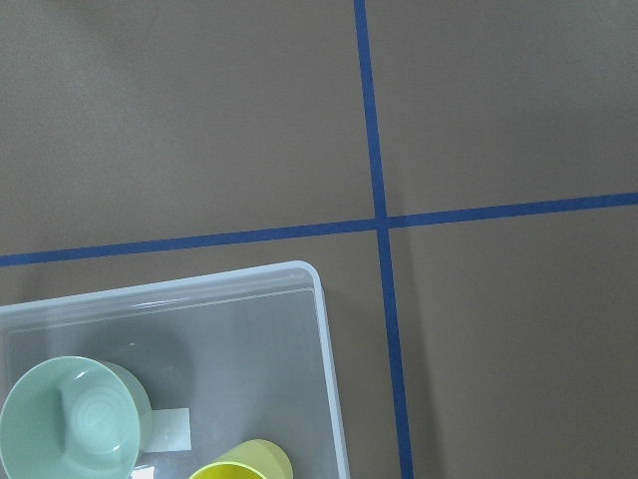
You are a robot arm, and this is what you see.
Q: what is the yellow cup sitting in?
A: a plastic bin
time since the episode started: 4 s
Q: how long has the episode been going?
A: 4 s
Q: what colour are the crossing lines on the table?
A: blue
Q: Along the viewing direction, how far away is the cup at pixel <245, 461>? Roughly is fine.
A: 32 cm
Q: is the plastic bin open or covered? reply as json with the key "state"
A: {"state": "open"}
